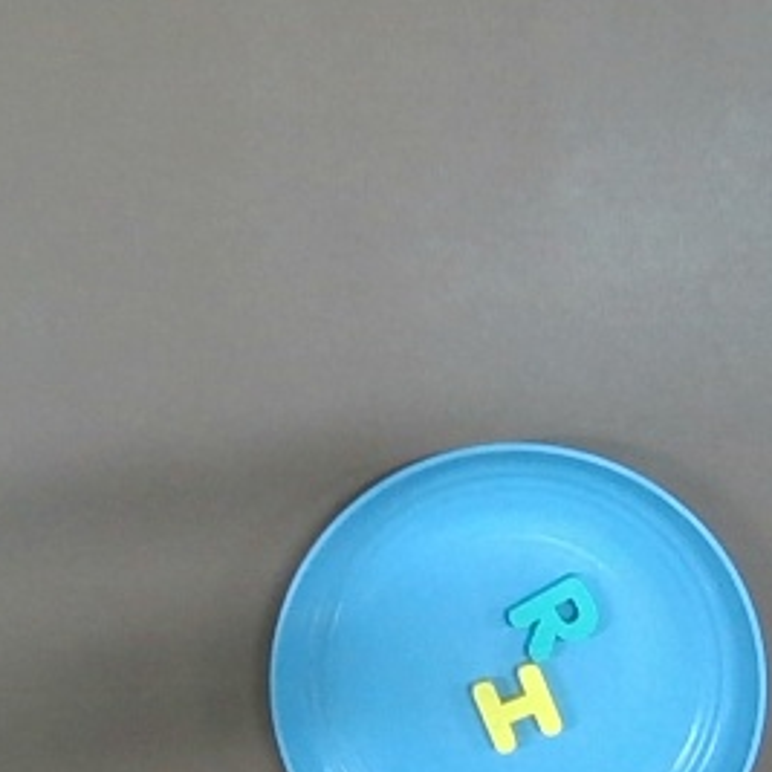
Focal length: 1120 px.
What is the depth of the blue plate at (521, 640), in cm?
44.7
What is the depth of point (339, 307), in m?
0.462
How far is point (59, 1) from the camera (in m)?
0.456
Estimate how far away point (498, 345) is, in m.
0.460
